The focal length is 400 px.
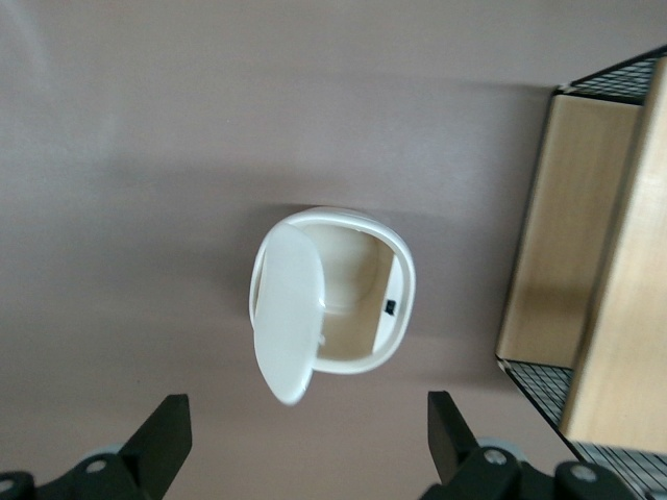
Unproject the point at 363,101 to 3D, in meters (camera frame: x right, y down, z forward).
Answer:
(0.027, -0.159, 0.426)

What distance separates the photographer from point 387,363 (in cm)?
47.8

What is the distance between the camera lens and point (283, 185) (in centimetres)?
44.3

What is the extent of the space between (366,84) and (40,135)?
362 millimetres

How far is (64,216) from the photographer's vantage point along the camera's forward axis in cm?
45.3

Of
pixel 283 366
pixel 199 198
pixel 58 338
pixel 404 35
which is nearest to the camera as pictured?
pixel 283 366

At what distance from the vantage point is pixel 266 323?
0.304 meters

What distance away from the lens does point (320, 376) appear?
48.3 centimetres

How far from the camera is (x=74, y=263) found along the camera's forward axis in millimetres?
463

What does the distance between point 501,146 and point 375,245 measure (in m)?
0.173

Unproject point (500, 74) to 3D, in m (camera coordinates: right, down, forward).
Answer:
(0.171, -0.185, 0.418)

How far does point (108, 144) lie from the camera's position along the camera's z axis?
438mm

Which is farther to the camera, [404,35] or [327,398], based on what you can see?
[327,398]

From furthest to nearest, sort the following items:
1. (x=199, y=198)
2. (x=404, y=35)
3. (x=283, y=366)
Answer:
(x=199, y=198)
(x=404, y=35)
(x=283, y=366)

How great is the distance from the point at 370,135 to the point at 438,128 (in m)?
0.073

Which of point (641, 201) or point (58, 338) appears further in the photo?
point (58, 338)

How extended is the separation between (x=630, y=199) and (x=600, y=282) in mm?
63

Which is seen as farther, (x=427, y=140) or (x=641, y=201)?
(x=427, y=140)

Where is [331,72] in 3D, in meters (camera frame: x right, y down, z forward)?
(-0.007, -0.188, 0.421)

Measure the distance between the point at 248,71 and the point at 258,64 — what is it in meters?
0.013

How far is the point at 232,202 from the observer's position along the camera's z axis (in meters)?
0.447

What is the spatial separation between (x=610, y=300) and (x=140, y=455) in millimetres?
315

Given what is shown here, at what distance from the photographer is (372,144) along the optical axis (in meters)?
0.433
